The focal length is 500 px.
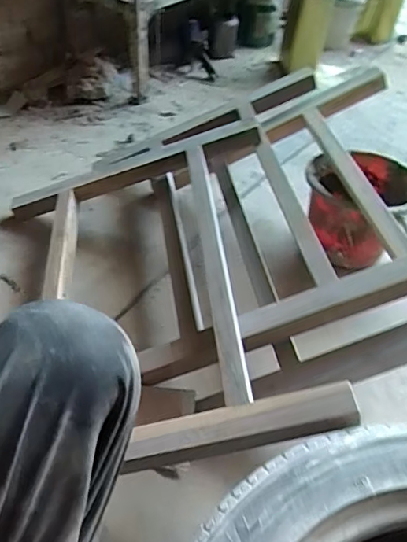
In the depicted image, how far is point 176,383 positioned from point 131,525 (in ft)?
0.692

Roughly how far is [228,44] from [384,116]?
0.707 m

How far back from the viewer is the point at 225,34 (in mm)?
1882

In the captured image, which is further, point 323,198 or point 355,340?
point 323,198

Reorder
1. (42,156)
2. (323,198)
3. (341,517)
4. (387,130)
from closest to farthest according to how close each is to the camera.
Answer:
(341,517), (323,198), (42,156), (387,130)

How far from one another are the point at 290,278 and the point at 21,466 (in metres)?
0.848

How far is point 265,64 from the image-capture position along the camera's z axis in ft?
6.027

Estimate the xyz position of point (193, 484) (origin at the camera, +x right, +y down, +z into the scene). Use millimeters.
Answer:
(-14, 297, 690)

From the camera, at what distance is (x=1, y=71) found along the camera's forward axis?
1.593 m

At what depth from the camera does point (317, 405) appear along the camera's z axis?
1.894 ft

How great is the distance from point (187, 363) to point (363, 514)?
32.1cm

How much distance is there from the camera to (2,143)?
4.368 ft

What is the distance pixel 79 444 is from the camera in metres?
0.300

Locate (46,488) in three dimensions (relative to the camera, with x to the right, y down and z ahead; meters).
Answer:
(-0.096, 0.133, 0.297)

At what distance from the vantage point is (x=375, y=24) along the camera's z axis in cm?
214.1

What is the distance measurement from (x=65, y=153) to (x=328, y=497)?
3.573 ft

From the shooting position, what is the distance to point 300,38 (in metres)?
1.749

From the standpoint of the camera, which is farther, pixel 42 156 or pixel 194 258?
pixel 42 156

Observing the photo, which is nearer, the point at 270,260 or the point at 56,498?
the point at 56,498

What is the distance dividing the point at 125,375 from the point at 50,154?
1.103 m

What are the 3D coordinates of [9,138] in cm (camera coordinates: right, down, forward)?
(-54.1, -37.0, 136.0)

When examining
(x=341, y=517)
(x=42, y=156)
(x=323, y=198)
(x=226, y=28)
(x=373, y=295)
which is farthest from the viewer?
(x=226, y=28)

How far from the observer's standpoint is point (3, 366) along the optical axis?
295 millimetres
